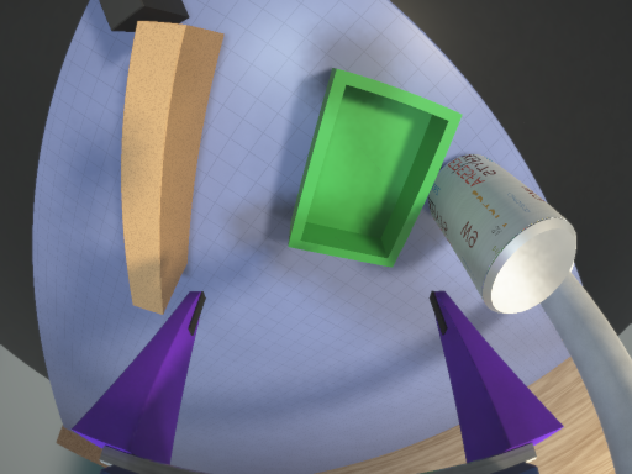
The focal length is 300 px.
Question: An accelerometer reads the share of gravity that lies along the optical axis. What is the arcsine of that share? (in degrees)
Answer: 56

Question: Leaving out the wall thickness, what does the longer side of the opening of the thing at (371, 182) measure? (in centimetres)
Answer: 11.2

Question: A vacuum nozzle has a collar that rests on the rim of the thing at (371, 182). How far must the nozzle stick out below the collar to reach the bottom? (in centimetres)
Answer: 2.8

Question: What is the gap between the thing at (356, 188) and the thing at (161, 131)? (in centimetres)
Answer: 7.8

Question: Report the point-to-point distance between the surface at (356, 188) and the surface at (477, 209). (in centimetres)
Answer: 9.2

